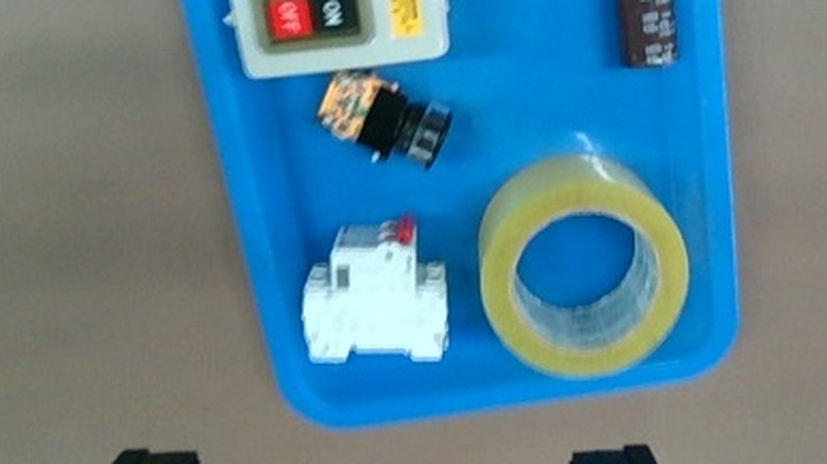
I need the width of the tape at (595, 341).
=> 10.8 centimeters
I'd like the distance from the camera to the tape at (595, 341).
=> 45.9 centimeters
